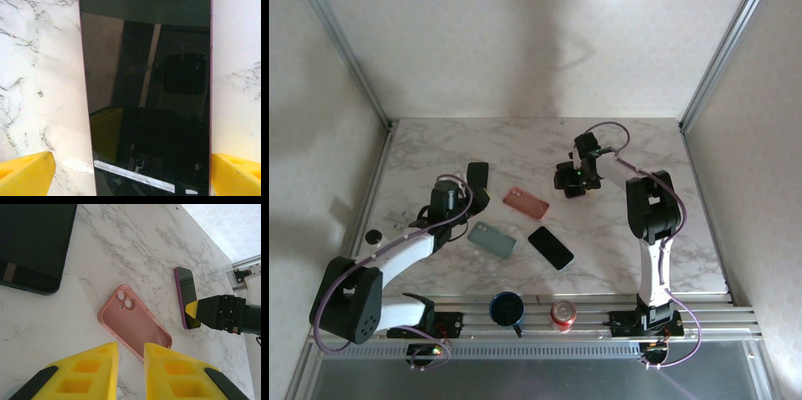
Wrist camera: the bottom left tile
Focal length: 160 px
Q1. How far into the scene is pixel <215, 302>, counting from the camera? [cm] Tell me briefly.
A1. Along the camera's viewing axis, pixel <215, 302> is 27.3 cm out.

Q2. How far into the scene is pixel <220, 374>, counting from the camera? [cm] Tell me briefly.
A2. Along the camera's viewing axis, pixel <220, 374> is 6.0 cm out.

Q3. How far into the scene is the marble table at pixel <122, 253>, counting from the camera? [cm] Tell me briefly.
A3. Along the camera's viewing axis, the marble table at pixel <122, 253> is 27.2 cm out.

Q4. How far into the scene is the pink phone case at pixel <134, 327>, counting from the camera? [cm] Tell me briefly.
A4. Along the camera's viewing axis, the pink phone case at pixel <134, 327> is 25.4 cm out.

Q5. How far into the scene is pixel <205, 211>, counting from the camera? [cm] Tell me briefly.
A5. Along the camera's viewing axis, pixel <205, 211> is 50.2 cm out.

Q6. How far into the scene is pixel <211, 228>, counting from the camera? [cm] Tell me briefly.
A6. Along the camera's viewing axis, pixel <211, 228> is 56.7 cm out.

